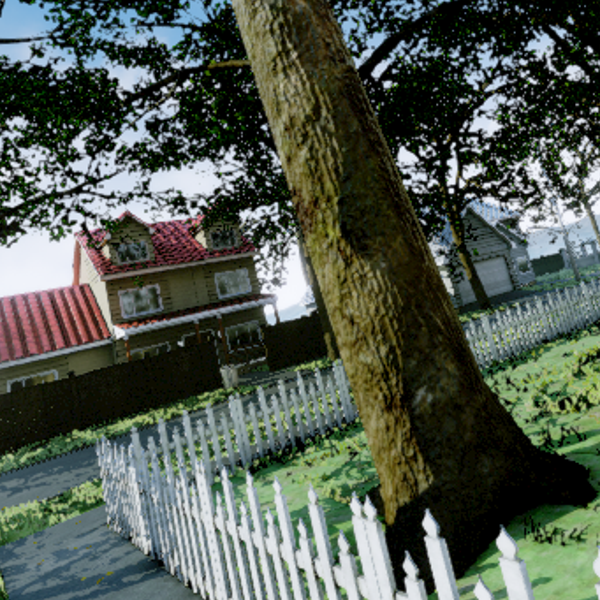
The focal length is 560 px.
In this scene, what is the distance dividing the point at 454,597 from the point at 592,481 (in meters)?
3.13

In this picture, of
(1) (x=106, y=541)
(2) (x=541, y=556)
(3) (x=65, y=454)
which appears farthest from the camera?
(3) (x=65, y=454)

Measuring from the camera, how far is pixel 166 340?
30.6 m

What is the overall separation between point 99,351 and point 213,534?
26778 mm

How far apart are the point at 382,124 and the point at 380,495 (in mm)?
15237

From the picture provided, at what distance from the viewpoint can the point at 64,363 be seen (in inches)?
1152

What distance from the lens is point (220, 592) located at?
4.88 meters

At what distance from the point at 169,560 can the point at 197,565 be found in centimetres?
90

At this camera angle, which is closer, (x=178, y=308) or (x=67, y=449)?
(x=67, y=449)

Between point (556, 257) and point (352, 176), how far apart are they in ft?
178

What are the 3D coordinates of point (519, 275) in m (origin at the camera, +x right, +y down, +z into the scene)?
(17.86, -2.12, 43.93)

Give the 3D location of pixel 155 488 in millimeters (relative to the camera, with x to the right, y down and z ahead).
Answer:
(-1361, 1767, 6208)

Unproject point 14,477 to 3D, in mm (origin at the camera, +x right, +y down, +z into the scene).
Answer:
(-7282, 4377, 16891)

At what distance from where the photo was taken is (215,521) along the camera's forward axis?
15.7ft

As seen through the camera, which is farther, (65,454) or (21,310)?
(21,310)

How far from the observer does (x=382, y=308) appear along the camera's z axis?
4.85 m

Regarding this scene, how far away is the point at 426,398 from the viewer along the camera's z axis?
186 inches

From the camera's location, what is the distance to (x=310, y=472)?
8102 mm

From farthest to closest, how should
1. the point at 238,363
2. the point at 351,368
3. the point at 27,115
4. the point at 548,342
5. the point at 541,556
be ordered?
1. the point at 238,363
2. the point at 27,115
3. the point at 548,342
4. the point at 351,368
5. the point at 541,556

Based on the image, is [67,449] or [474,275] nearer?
[67,449]

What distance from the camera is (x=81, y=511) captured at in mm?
10167

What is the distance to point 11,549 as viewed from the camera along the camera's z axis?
9195 mm

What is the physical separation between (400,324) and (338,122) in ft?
6.27
